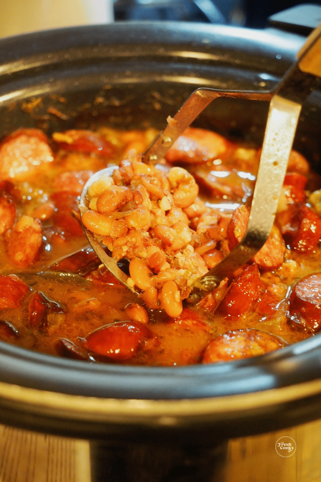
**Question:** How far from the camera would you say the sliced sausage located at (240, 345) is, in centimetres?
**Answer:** Depth: 32.3 cm.

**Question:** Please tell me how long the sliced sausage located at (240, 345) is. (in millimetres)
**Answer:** About 40 mm, I think.

